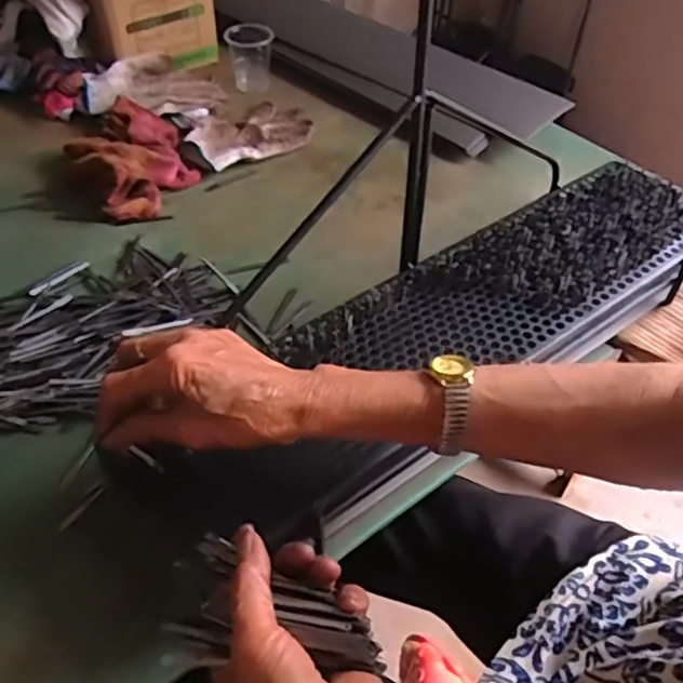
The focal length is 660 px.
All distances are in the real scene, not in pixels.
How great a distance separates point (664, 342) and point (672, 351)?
1.3 centimetres

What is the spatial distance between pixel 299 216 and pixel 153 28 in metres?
0.402

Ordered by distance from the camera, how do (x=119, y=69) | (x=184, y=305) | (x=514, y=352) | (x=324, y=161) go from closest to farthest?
1. (x=514, y=352)
2. (x=184, y=305)
3. (x=324, y=161)
4. (x=119, y=69)

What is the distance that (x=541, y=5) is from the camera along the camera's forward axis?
151.7cm

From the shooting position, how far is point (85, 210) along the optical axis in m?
0.769

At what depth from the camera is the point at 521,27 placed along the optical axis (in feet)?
5.357

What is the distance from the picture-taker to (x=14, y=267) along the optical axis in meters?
0.709

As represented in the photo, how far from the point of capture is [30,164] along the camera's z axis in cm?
81.6

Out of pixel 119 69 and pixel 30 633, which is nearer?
pixel 30 633

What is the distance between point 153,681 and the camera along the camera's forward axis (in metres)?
0.445

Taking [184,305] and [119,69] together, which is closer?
[184,305]

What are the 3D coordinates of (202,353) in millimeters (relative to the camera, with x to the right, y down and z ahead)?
(-84, 7, 400)

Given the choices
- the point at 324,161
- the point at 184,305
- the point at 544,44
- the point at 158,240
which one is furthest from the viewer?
the point at 544,44

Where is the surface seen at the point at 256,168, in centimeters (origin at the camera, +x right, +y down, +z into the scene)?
(-10.8, -22.1, 84.6)

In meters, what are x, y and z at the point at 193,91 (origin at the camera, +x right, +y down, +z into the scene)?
(-0.211, -0.358, 0.949)

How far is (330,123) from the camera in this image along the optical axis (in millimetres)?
927

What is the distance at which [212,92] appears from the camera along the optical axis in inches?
37.63

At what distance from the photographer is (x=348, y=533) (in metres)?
0.500

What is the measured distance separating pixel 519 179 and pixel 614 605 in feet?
1.727

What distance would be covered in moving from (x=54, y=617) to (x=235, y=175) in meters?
0.545

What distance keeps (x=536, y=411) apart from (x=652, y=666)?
14.6 cm

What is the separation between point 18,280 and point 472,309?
469 millimetres

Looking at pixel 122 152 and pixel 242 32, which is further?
pixel 242 32
